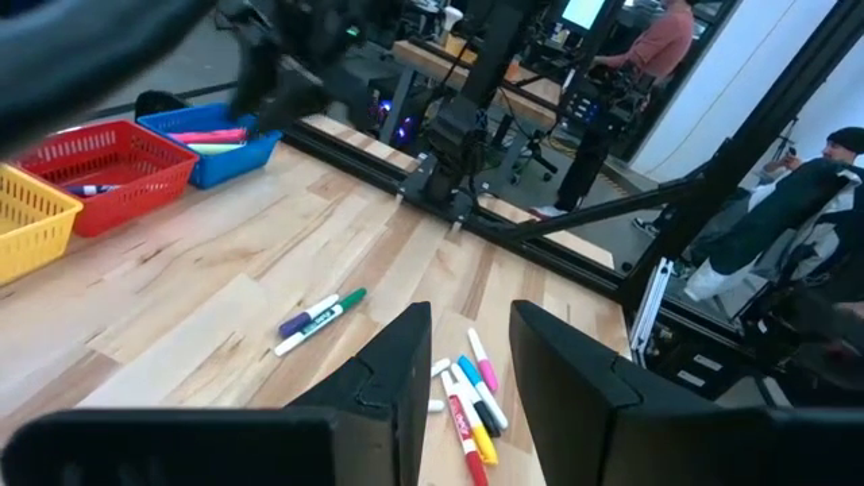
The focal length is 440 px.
Straight-line distance, gripper fingertips to the green-capped marker at (328, 316), in centimeters? Leave out the unit.
37.8

Does the red marker at (461, 420) lie closer than 67 cm to the tips of the claw? Return a boolean.
True

